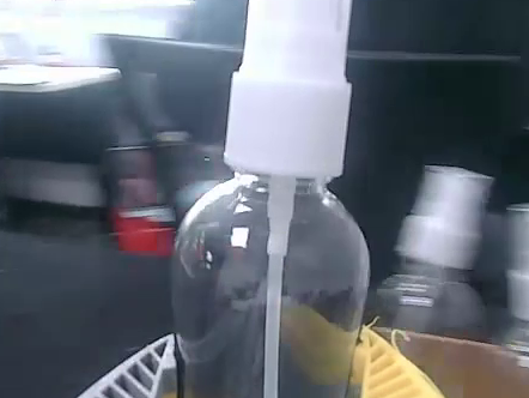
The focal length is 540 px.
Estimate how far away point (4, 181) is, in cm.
218.1
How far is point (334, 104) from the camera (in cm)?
10.1
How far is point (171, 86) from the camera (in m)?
0.62
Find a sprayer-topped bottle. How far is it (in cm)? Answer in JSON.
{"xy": [269, 257], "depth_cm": 10.5}
